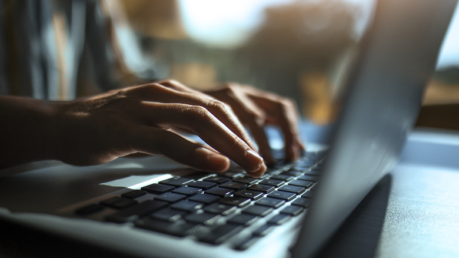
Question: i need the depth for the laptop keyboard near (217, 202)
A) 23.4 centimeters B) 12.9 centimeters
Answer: A)

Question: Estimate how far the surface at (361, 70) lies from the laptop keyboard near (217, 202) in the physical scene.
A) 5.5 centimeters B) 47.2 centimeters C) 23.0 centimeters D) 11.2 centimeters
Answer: D)

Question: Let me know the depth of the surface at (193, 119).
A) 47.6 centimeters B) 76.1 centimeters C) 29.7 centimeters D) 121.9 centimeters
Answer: C)

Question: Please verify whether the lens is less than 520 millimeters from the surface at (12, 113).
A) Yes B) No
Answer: A)

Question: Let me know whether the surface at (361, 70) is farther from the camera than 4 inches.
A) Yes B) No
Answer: A)

